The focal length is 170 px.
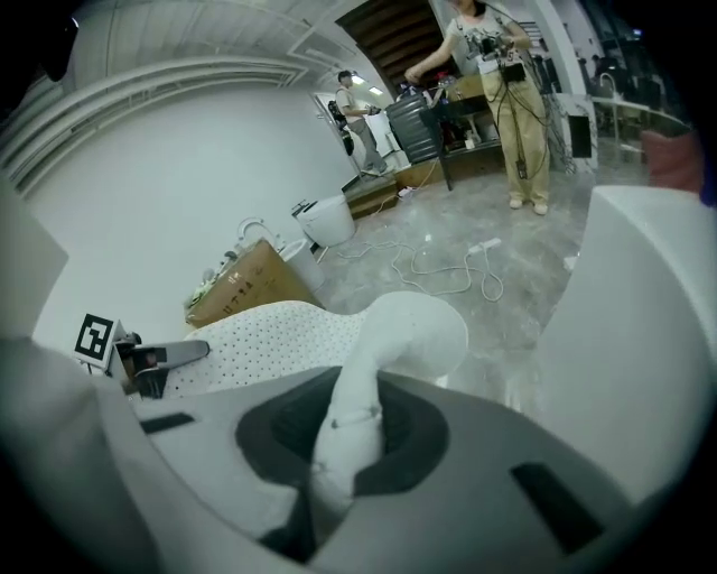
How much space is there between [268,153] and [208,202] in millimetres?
1006

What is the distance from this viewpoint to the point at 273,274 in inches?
34.05

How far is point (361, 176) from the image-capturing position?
10.436 ft

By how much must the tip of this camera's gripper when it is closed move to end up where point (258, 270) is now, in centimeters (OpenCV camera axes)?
(-46.7, -13.0, 69.3)

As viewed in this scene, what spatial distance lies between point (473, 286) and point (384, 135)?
21.524 ft

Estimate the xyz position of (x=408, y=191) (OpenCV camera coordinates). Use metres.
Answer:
(0.778, -1.295, 2.075)

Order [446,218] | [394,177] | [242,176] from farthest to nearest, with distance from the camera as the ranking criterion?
1. [394,177]
2. [242,176]
3. [446,218]

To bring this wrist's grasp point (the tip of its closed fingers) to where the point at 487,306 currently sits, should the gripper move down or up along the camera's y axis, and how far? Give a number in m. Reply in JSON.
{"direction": "down", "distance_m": 0.040}

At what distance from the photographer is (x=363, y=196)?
228.3cm

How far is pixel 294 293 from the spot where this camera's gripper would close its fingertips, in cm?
92.1

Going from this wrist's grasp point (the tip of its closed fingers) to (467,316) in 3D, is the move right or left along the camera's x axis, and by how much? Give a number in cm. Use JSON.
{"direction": "right", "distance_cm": 52.6}

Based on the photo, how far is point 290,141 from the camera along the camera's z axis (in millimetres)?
1867

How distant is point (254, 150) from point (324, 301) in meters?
1.906

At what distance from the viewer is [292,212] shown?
1914 millimetres

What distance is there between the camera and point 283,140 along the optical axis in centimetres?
178.3

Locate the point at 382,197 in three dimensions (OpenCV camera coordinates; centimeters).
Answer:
(41.5, -117.3, 209.0)

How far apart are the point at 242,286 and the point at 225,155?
162.4cm

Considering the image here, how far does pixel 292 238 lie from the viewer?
191.8cm

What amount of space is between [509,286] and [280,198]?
2.208 metres

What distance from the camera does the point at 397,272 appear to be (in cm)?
110.5

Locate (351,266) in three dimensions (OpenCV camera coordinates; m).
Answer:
(-0.002, -0.171, 1.465)

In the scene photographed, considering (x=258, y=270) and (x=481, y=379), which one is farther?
(x=258, y=270)

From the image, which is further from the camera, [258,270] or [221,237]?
[221,237]

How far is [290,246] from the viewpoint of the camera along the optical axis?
1407 mm

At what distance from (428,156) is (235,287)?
2.563 metres

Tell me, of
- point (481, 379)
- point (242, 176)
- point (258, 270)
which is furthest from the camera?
point (242, 176)

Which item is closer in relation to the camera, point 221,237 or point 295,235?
point 221,237
